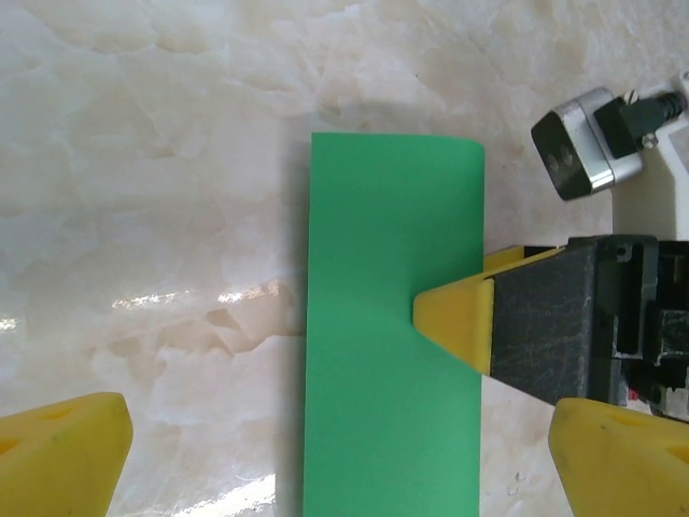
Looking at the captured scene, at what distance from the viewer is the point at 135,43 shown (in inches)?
6.42

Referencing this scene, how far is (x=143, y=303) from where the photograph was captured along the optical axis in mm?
160

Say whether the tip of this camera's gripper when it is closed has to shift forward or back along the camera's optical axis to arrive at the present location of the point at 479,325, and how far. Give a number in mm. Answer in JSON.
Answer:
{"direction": "forward", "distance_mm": 51}

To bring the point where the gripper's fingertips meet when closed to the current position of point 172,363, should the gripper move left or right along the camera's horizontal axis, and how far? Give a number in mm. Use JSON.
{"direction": "left", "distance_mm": 65}

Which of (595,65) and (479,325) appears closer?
(479,325)

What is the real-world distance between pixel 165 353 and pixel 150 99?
10.0 centimetres

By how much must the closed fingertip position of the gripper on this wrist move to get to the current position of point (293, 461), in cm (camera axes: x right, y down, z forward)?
(-2.1, 5.5, 9.5)

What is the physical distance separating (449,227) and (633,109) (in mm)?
79

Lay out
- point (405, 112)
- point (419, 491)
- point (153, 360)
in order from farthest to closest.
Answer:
1. point (405, 112)
2. point (419, 491)
3. point (153, 360)

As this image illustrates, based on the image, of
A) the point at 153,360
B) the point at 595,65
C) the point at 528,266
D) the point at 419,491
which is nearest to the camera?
the point at 528,266

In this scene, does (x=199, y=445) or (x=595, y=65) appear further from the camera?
(x=595, y=65)

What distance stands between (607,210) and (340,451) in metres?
0.31

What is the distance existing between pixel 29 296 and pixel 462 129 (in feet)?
0.78

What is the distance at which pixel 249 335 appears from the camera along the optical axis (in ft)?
0.60

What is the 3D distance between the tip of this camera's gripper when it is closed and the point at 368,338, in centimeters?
8.7

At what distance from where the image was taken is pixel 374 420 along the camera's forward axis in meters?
0.18

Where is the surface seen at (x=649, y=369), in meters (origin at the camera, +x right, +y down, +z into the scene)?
(0.103, 0.036, 0.138)

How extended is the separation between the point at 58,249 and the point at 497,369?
158 millimetres

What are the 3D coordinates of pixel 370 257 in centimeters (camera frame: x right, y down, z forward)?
(1.4, -0.2, 18.2)

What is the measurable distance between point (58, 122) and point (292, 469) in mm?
167

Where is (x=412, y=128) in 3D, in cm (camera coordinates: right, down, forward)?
(4.3, -7.5, 23.9)

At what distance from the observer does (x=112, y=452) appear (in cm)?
8.8

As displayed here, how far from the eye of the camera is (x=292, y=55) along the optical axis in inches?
7.88

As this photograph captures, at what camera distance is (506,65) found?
11.44 inches

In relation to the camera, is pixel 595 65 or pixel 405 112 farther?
pixel 595 65

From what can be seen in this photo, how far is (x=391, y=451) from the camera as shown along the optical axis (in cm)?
18.0

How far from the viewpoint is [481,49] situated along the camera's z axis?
10.90 inches
